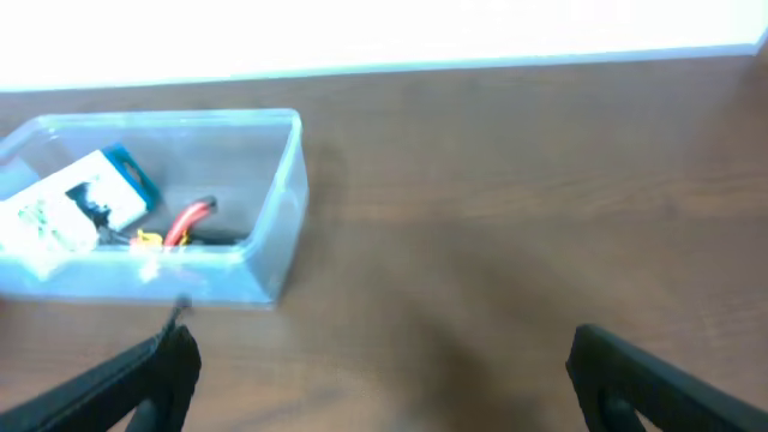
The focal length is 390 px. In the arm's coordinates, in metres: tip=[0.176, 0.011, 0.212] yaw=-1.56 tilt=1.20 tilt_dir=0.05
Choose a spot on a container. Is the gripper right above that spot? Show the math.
Container: pixel (275, 259)
Where the gripper would land: below the picture
Offset right in the picture ≈ -0.121 m
Offset up in the picture ≈ 0.184 m
Picture right, in the arm's axes = (cos(yaw), sin(yaw)) = (cos(-1.56), sin(-1.56)) = (0.011, -1.000)
Picture up, in the arm's axes = (-sin(yaw), cos(yaw)) = (1.000, 0.011)
Move = offset right · picture right + offset up · picture up = -0.121 · (0.011, -1.000) + 0.184 · (1.000, 0.011) = (0.183, 0.123) m
New position = tip + move = (0.176, 0.011) + (0.183, 0.123) = (0.359, 0.134) m
Distance to move = √(0.183² + 0.123²) = 0.220 m
Lined up (within 0.02 m)? 0.220 ≥ 0.02, so no
